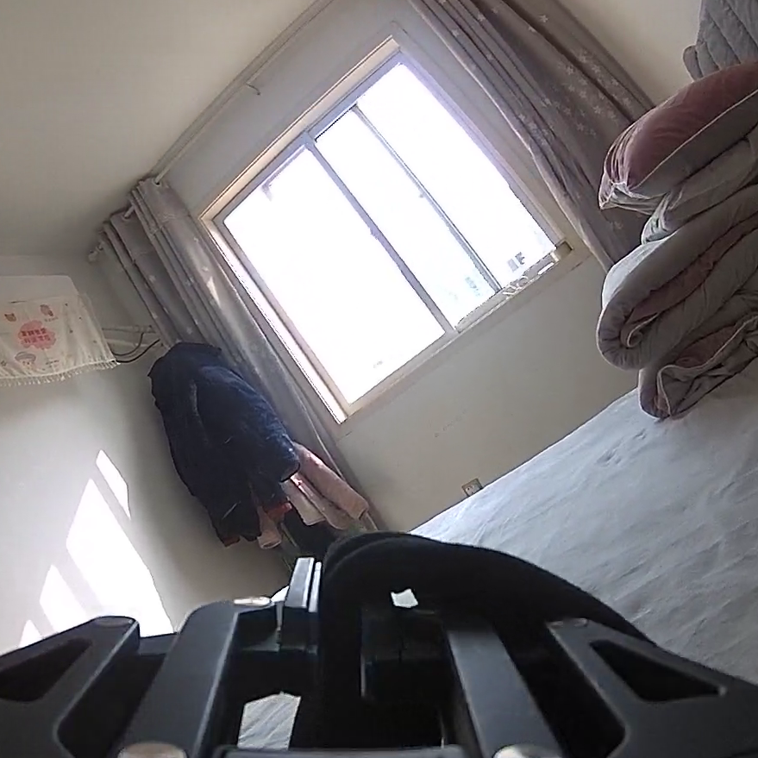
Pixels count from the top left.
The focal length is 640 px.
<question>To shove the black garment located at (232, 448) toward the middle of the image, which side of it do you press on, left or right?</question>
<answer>left</answer>
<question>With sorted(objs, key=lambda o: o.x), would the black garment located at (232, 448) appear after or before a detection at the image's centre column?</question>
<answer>before</answer>
